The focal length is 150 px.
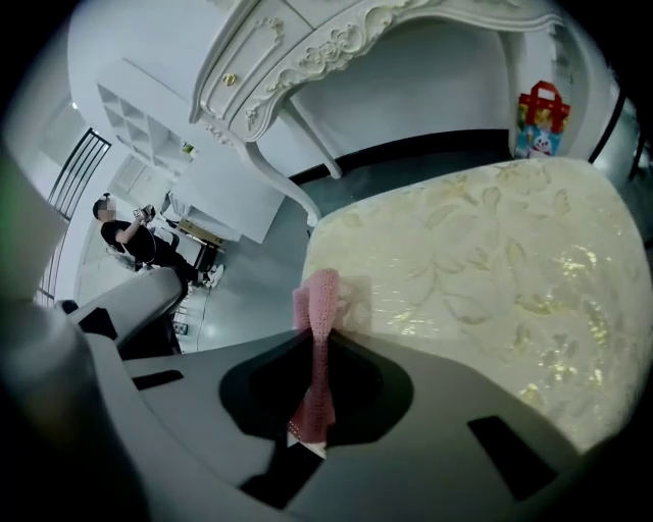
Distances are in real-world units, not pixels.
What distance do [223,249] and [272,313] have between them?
140.5 centimetres

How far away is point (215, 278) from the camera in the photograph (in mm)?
1476

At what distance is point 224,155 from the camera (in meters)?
0.857

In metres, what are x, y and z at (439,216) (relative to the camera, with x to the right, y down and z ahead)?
(0.079, -0.025, 0.091)

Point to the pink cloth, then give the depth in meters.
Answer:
(318,290), 0.103 meters

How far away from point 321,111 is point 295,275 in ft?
2.799

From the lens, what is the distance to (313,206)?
73.6 cm

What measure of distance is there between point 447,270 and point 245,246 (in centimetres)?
152.1

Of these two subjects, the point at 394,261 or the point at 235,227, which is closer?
the point at 394,261

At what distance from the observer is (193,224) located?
66.63 inches

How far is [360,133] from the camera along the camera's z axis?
649 millimetres

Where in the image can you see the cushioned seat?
(480, 266)

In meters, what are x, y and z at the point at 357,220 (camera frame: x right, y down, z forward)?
(0.029, -0.029, 0.134)

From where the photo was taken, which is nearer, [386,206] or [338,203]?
[386,206]

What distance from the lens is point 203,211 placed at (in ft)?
2.733

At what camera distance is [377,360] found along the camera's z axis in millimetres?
61

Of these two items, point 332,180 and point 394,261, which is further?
point 332,180

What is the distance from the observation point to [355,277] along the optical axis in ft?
0.372

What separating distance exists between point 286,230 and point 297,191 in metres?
0.425
